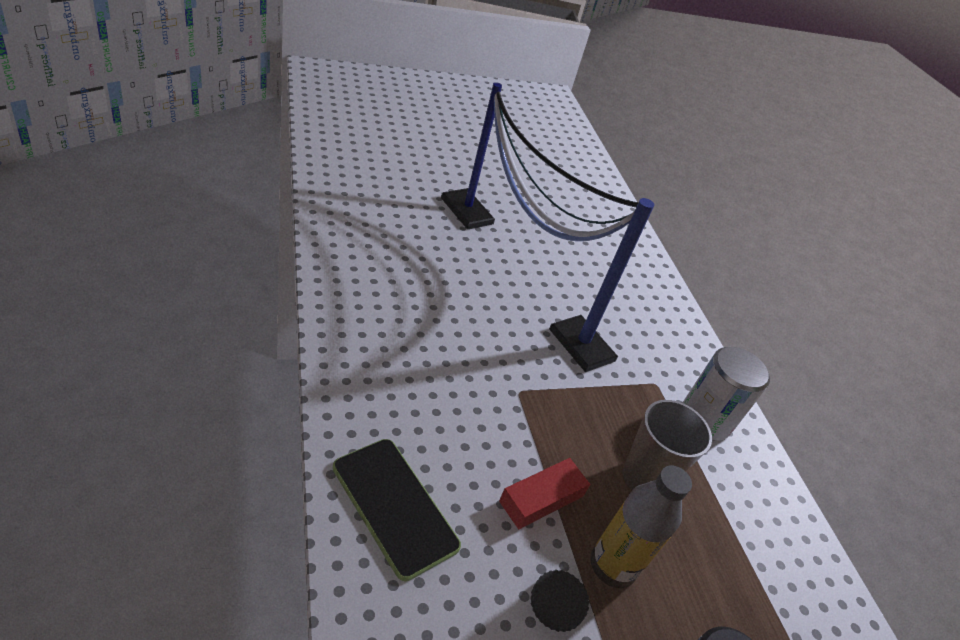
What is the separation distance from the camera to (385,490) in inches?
29.59

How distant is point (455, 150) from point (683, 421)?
2.334ft

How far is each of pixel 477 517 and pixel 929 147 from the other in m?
4.744

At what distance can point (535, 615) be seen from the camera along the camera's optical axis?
2.283ft

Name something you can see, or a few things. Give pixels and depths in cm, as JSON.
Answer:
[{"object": "block", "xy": [543, 493], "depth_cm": 76.7}, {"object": "phone", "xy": [396, 509], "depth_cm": 73.8}]

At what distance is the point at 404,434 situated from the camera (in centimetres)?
81.9

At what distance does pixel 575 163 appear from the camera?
135.8 centimetres

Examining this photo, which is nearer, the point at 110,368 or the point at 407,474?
the point at 407,474

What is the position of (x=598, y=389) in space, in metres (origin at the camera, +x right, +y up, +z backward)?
(0.160, -0.094, -0.936)

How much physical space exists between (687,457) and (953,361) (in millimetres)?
2632

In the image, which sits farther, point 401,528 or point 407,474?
point 407,474

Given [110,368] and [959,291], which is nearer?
[110,368]

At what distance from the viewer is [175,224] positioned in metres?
2.386

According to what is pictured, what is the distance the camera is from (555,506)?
30.50 inches

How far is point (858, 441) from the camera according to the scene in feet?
7.677

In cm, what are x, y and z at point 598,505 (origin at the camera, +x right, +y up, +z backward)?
(13.7, -21.5, -80.4)

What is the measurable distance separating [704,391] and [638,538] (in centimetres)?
27.6

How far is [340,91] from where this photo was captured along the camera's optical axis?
1.364 m
